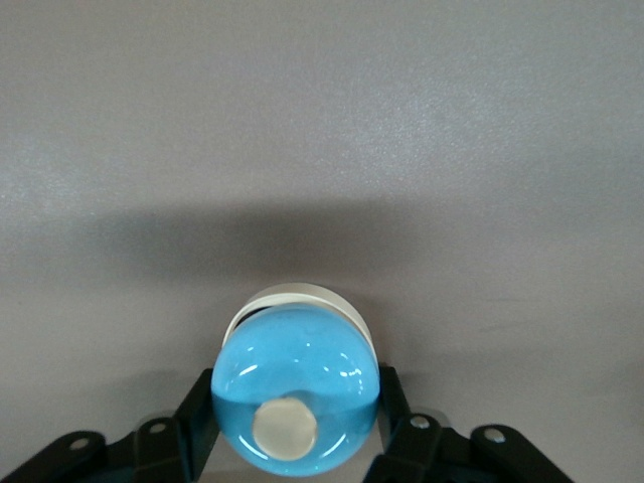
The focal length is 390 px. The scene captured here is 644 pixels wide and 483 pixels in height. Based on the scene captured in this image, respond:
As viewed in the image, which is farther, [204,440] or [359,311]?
[359,311]

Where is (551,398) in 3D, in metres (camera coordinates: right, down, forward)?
(0.091, 0.062, 0.154)

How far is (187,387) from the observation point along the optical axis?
0.159m

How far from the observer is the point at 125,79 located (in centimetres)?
14.3

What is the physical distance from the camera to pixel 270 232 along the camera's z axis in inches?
5.87

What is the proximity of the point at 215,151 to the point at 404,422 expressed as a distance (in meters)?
0.112

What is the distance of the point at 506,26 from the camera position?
13.5 centimetres

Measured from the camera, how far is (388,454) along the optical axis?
9.4 centimetres

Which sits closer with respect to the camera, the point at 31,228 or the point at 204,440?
the point at 204,440

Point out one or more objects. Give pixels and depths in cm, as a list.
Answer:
- bell (302, 372): 11.6 cm

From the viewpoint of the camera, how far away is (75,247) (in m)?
0.153

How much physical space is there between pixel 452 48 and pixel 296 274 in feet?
0.326

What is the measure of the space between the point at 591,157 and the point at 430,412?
11.4cm

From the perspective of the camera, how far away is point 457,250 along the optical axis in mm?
147

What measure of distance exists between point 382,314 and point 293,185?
2.38 inches

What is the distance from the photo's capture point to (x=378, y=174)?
0.473 feet

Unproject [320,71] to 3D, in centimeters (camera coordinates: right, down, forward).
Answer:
(-0.1, -6.2, 14.0)
